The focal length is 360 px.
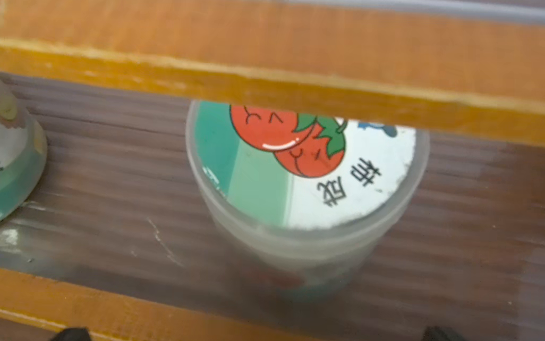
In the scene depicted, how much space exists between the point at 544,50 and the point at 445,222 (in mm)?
166

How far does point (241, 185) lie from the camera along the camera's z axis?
12.2 centimetres

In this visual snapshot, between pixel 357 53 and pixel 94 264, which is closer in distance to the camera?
pixel 357 53

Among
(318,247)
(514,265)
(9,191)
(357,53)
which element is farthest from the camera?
(514,265)

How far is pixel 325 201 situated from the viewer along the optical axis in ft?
0.385

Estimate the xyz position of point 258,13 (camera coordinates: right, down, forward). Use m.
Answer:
(-0.003, -0.028, 0.067)

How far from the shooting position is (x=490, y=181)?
230 millimetres

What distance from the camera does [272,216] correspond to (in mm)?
117

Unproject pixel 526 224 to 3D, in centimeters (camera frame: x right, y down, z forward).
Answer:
(14.2, 2.7, 21.9)

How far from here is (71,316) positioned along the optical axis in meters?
0.162

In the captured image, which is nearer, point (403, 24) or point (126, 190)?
point (403, 24)

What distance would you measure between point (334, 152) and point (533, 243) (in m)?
0.157

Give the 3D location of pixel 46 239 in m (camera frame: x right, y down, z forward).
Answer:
(-0.131, 0.037, 0.198)

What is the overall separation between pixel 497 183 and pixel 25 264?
0.917 ft

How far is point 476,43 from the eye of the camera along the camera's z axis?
0.215 ft

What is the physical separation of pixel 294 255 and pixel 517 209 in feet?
0.541

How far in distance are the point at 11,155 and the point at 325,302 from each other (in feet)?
0.592

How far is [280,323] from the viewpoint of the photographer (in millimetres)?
189

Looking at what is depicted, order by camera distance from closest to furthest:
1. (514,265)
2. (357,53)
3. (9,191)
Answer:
1. (357,53)
2. (9,191)
3. (514,265)

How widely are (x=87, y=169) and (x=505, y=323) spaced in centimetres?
24.3

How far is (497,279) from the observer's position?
20.4cm

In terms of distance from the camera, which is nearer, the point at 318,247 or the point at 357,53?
the point at 357,53

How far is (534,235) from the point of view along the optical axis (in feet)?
0.707
